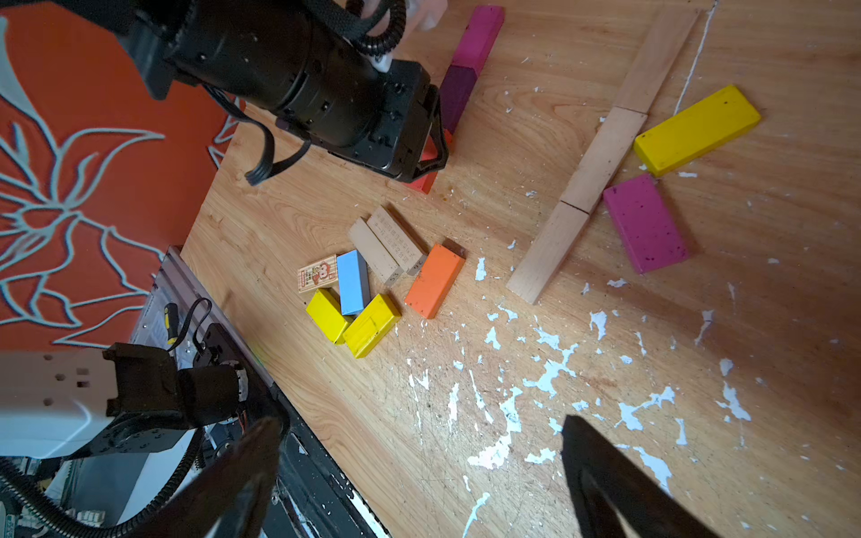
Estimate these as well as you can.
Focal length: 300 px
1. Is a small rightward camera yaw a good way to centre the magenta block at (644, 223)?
yes
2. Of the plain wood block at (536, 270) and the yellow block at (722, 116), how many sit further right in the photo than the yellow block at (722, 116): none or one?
none
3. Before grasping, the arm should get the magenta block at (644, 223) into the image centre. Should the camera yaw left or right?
right
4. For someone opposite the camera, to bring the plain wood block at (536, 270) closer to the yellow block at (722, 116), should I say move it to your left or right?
left
